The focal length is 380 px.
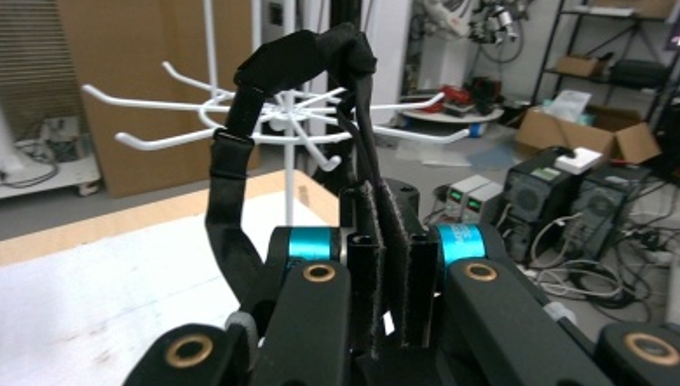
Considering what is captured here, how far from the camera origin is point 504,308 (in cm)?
6.0

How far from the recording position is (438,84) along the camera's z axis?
10.154ft

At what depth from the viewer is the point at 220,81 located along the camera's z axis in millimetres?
1798

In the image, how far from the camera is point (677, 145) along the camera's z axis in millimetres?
2154

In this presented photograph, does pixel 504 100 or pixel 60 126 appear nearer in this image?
pixel 60 126

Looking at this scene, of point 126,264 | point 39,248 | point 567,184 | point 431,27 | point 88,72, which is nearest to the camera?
point 126,264

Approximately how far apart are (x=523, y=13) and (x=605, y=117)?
105.4 cm

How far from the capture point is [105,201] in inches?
68.74

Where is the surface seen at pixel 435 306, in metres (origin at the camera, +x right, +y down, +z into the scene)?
(0.020, 0.024, 0.081)

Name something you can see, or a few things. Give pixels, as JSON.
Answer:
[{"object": "black strap", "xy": [231, 161]}]

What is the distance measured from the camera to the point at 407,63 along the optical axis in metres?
3.121

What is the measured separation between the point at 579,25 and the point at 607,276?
2191 millimetres

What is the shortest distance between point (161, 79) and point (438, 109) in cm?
201.5

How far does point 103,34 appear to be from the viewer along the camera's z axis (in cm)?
148.3

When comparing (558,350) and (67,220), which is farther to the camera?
(67,220)

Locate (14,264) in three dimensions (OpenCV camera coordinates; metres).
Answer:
(-0.346, 0.076, 0.395)

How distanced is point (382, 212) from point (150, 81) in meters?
1.822

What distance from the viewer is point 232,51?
177.0 centimetres
